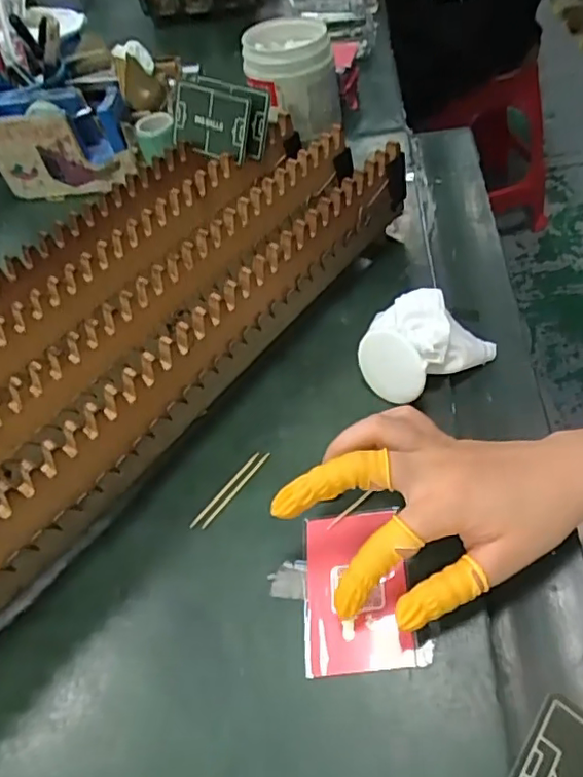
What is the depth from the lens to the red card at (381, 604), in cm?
32.4
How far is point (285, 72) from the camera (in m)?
0.594
